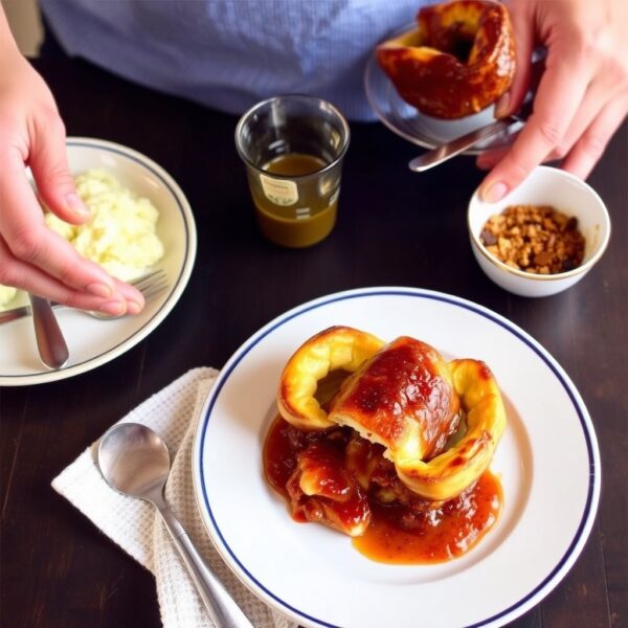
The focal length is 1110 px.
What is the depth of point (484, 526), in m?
0.636
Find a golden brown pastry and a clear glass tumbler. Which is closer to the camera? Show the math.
Golden brown pastry: at (399, 406), depth ≈ 61.8 cm
Clear glass tumbler: at (293, 165), depth ≈ 76.4 cm
Depths: 61.8 < 76.4
Answer: golden brown pastry
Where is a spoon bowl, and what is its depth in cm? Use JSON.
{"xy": [134, 461], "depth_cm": 67.3}
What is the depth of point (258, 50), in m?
0.786
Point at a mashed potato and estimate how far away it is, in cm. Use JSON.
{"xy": [113, 227], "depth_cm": 73.7}
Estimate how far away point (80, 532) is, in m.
0.664
